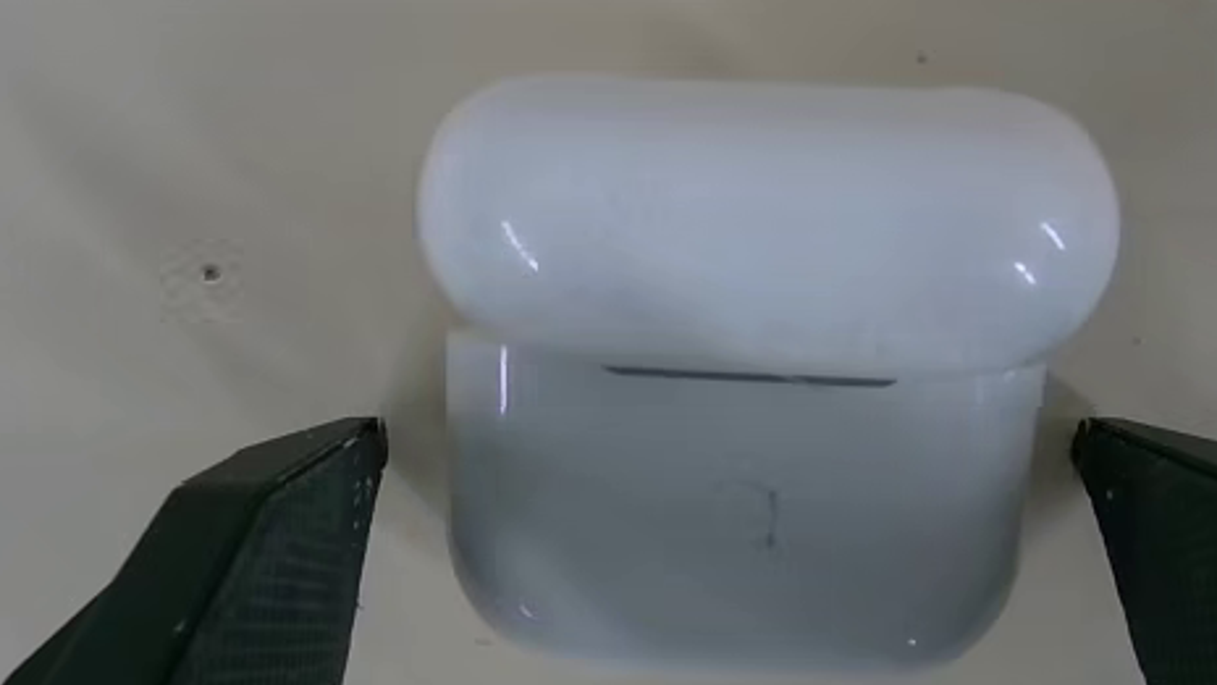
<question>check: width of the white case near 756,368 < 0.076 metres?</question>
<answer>Yep.</answer>
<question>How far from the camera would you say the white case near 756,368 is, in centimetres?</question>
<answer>The white case near 756,368 lies at roughly 7.8 centimetres from the camera.</answer>
